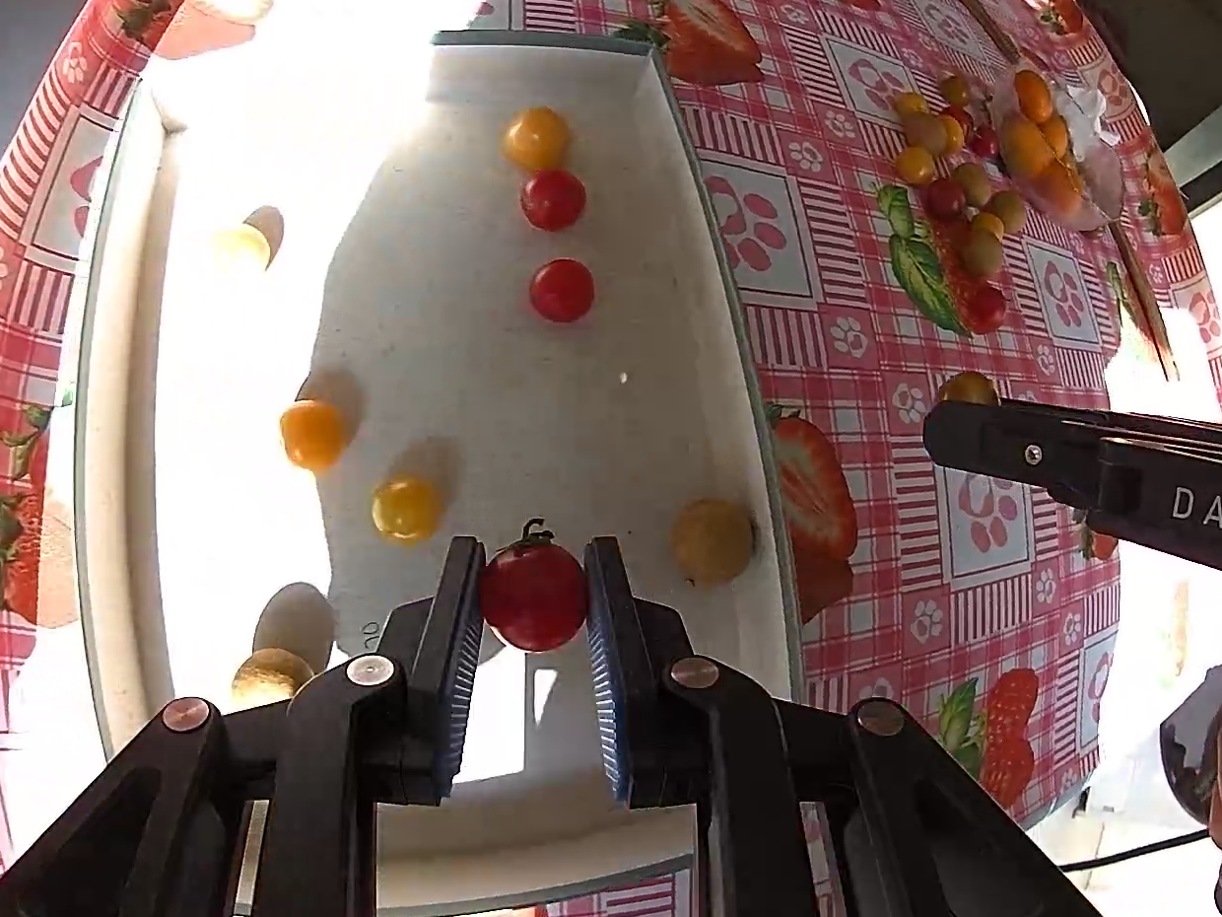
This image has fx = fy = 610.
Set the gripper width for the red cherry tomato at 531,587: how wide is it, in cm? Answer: About 2.1 centimetres, judging by the image.
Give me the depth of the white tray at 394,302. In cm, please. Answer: Estimated at 20.2 centimetres.
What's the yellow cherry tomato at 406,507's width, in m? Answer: About 0.020 metres across.
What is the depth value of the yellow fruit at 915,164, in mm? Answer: Around 253 millimetres.
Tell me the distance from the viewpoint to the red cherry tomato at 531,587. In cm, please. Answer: Roughly 11.2 centimetres from the viewpoint.
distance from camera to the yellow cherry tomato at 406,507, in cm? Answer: It's about 16.9 centimetres away.
